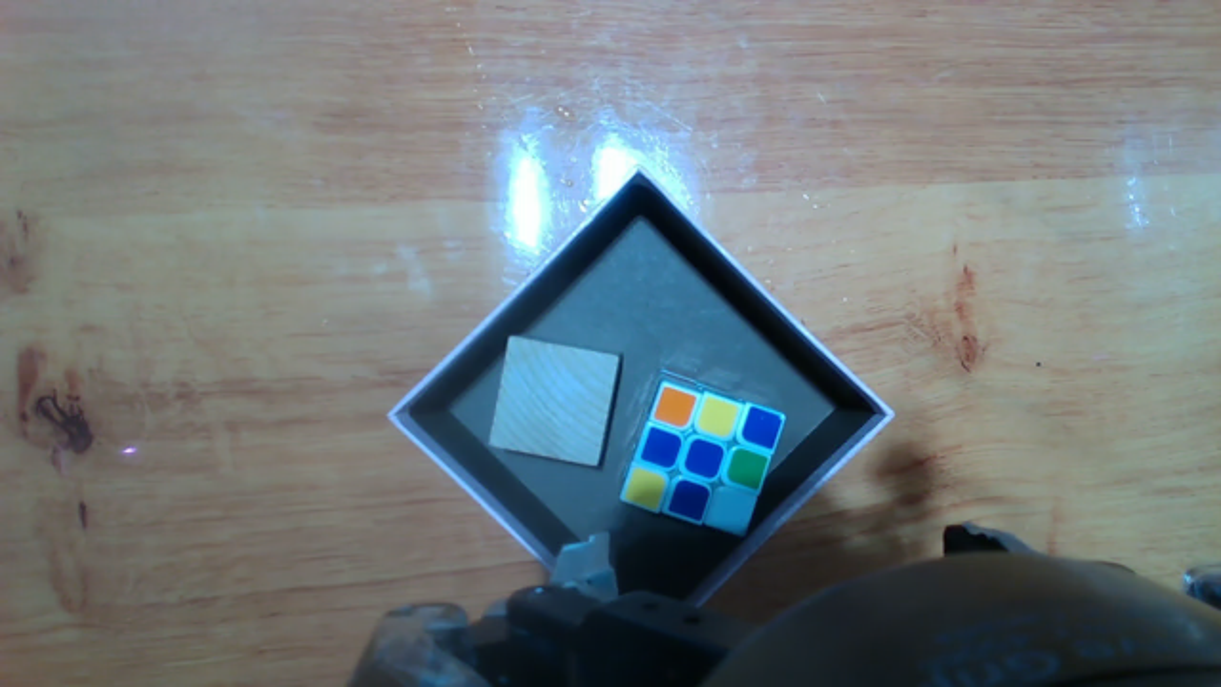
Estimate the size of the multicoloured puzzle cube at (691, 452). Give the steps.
Actual span ≈ 5.4 cm
Opposite edges: (641, 436), (764, 477)
Span in pixels = sqrt((764 - 641)^2 + (477 - 436)^2) = 130 px
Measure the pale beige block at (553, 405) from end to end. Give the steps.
Actual span ≈ 4.8 cm
Opposite edges: (544, 455), (565, 346)
Span in pixels = sqrt((565 - 544)^2 + (455 - 346)^2) = 111 px
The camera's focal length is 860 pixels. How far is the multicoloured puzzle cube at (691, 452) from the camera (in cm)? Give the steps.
Distance = focal length * actual span / span in pixels = 860 * 5.4 / 130 = 35.7 cm
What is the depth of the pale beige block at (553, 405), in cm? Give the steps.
Distance = focal length * actual span / span in pixels = 860 * 4.8 / 111 = 37.2 cm
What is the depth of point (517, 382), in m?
0.370
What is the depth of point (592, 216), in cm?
35.7
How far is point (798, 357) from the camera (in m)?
0.415
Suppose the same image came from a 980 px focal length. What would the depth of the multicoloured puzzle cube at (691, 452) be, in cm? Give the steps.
Distance = focal length * actual span / span in pixels = 980 * 5.4 / 130 = 40.7 cm
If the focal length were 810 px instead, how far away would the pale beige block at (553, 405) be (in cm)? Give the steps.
Distance = focal length * actual span / span in pixels = 810 * 4.8 / 111 = 35.0 cm
